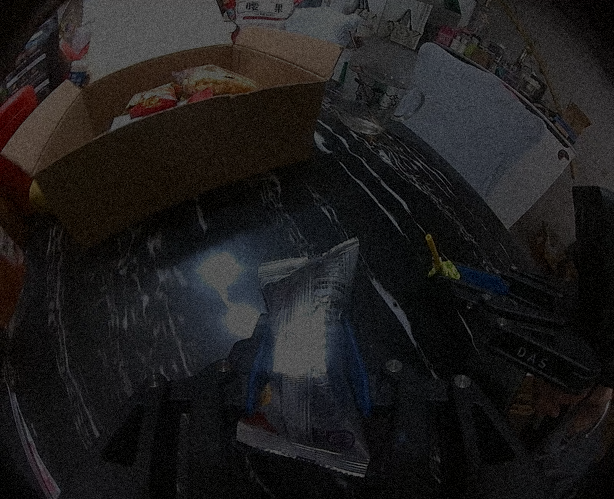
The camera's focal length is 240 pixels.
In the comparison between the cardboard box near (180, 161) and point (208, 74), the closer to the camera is the cardboard box near (180, 161).
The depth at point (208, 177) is 16.7 cm.
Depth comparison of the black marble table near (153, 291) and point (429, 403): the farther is the black marble table near (153, 291).
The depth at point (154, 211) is 15.9 cm.
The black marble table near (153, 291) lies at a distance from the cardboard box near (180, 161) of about 9.1 cm.
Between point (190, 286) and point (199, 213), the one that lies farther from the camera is point (199, 213).
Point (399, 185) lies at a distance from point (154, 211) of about 24.1 cm.
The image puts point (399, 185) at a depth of 23.5 cm.
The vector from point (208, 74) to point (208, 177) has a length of 13.5 cm.
